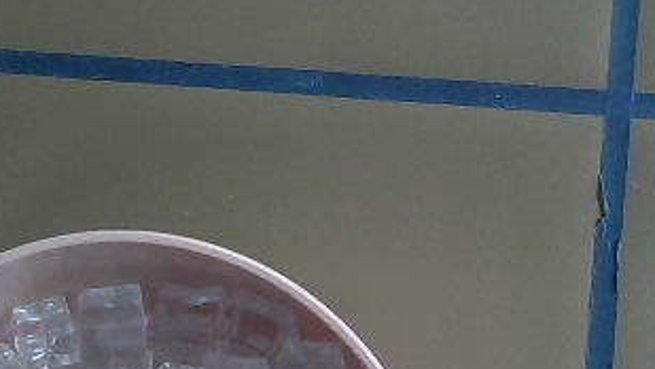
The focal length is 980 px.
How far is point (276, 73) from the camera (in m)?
0.395
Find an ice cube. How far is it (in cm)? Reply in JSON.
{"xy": [43, 325], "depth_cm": 33.7}
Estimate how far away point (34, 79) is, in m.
0.406
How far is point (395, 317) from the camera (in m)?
0.381
